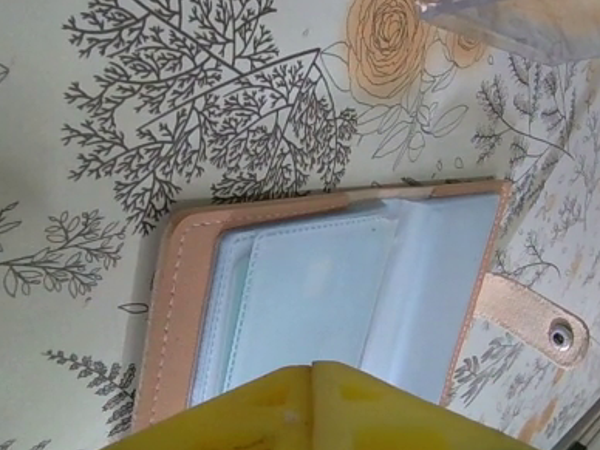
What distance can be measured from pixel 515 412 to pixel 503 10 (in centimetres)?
30.1

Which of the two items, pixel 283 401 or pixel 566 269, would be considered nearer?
pixel 283 401

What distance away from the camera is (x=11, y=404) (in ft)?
0.384

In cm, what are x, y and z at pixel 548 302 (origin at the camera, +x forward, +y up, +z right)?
(24.0, -3.0, 9.8)

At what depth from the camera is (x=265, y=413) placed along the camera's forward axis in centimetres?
7.7

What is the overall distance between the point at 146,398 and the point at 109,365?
1.1cm

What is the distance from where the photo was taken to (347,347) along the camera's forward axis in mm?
179

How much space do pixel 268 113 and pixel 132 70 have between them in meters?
0.037

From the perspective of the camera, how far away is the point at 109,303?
0.125m

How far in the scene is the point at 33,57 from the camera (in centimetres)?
9.5

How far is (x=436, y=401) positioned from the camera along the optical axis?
25.0cm

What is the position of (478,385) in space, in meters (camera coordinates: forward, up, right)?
(0.316, -0.082, 0.092)

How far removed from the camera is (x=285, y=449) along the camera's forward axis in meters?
0.069

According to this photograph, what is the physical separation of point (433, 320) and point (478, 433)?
0.489ft

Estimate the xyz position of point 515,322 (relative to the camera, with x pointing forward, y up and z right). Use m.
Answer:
(0.252, -0.040, 0.089)

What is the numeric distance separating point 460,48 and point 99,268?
0.128 meters

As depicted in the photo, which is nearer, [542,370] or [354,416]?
[354,416]

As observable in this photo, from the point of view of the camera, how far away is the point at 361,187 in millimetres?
174

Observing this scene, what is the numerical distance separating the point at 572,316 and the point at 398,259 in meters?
0.090

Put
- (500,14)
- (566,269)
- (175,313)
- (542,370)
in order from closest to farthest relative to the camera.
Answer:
(175,313) < (500,14) < (566,269) < (542,370)

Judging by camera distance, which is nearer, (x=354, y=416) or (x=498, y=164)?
(x=354, y=416)

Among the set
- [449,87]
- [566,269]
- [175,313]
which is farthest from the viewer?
[566,269]

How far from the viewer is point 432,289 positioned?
0.682 ft
